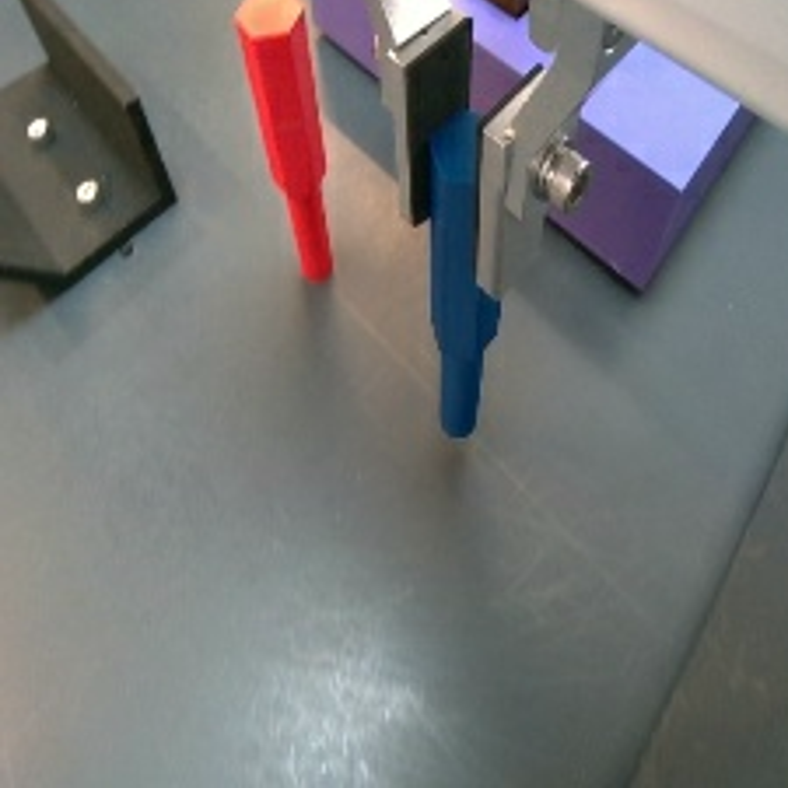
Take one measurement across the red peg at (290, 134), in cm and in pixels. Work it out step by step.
True size ≈ 2.0 cm
Endpoints: (263, 138), (319, 130)
Apparent size = sqrt((319 - 263)^2 + (138 - 130)^2) = 57 px
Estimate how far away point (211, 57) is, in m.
0.328
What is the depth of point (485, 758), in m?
0.178
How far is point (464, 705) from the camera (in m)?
0.184
